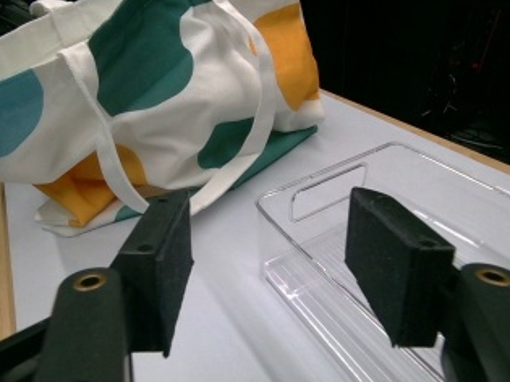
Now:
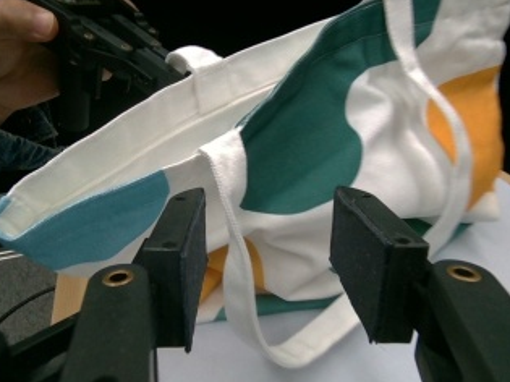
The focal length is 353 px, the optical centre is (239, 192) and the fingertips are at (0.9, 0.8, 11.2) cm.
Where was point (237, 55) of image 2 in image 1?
[84, 0]
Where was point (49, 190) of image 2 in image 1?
out of view
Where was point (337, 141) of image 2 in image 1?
[175, 57]
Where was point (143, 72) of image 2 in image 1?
[13, 22]
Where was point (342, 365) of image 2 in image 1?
[223, 220]
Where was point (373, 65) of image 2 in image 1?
[196, 4]
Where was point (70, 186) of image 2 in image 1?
out of view
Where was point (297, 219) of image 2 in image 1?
[151, 112]
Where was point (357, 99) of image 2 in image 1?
[186, 27]
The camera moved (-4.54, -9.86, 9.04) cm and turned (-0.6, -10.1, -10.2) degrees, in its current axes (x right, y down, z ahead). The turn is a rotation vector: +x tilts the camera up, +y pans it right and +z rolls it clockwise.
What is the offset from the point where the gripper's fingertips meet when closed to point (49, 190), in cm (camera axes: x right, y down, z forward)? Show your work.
In image 1: out of view, so can't triangulate
Depth by eye ≈ 17.6 cm
Right of the camera = (x - centre x) × depth / focal length = (49 - 239) × 17.6 / 353 = -9.5 cm
Down from the camera = (y - centre y) × depth / focal length = (190 - 192) × 17.6 / 353 = -0.1 cm
From the fingertips = (right, down, depth) - fingertips = (-9.5, -0.1, 17.6) - (0.9, 0.8, 11.2) = (-10.4, -0.9, 6.4) cm
Between the fingers? no
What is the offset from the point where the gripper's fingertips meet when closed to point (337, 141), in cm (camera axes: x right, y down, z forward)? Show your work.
In image 1: (175, 57)
Lens distortion: small
Corrected for the turn = (175, 57) rotated by (0.6, 10.1, 10.2) degrees = (262, 51)
Shift in y = 51 - 141 = -90 px
Pixels from centre = 51 - 192 = -141 px
Depth = (focal length × move down - pixels from centre × move ahead) / shift = (353 × (-9.86) - (-141) × 9.04) / (-90) = (-3480.58 - (-1274.64)) / (-90) = -2205.94 / (-90) = 24.5 cm
Right of the camera = (x - centre x) × depth / focal length = (337 - 239) × 24.5 / 353 = 6.8 cm
Down from the camera = (y - centre y) × depth / focal length = (141 - 192) × 24.5 / 353 = -3.5 cm
From the fingertips = (right, down, depth) - fingertips = (6.8, -3.5, 24.5) - (0.9, 0.8, 11.2) = (5.9, -4.3, 13.3) cm
Between the fingers? no
